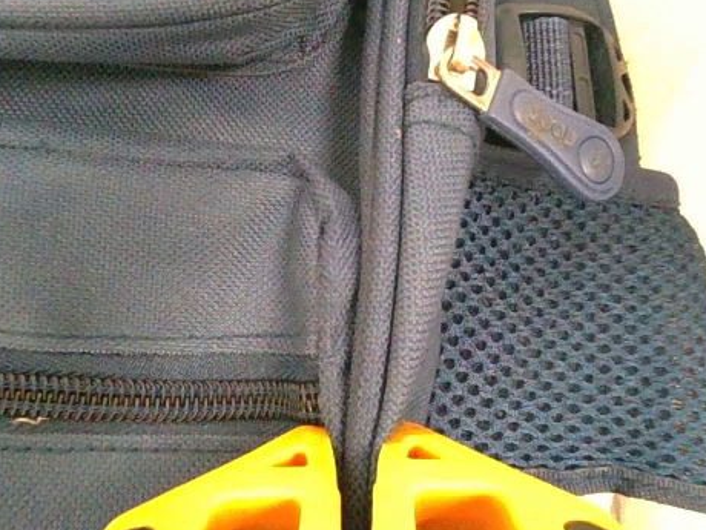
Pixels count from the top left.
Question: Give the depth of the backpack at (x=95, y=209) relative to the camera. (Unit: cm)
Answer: 11.2 cm from the camera.

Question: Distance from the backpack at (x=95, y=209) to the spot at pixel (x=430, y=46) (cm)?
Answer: Roughly 6.8 cm.

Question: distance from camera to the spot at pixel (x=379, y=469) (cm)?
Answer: Around 7.7 cm.

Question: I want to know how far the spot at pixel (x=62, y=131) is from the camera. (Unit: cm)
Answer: 11.2 cm or so.

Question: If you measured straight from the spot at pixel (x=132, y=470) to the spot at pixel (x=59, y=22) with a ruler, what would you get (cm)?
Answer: About 7.7 cm, straight-line.

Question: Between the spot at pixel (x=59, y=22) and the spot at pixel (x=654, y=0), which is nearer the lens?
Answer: The spot at pixel (x=59, y=22) is the nearer one.

